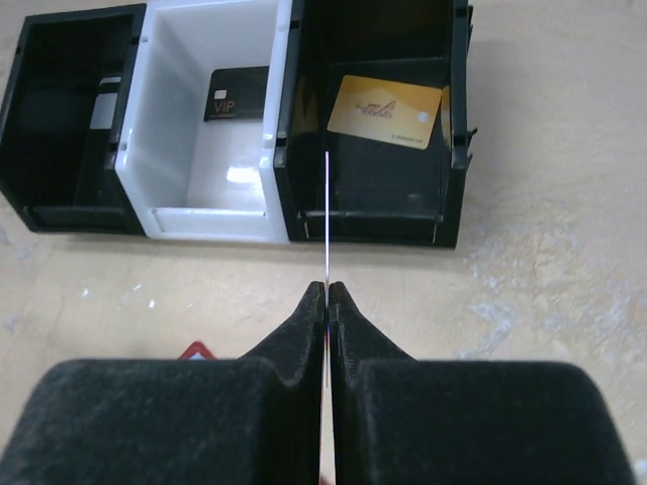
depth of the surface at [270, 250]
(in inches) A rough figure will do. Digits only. 13
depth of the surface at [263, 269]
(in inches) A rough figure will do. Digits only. 13
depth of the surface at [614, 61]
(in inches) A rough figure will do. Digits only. 12
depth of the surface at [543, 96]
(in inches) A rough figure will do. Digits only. 12
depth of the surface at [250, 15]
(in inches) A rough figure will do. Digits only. 12
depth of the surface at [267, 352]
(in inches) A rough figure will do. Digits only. 3
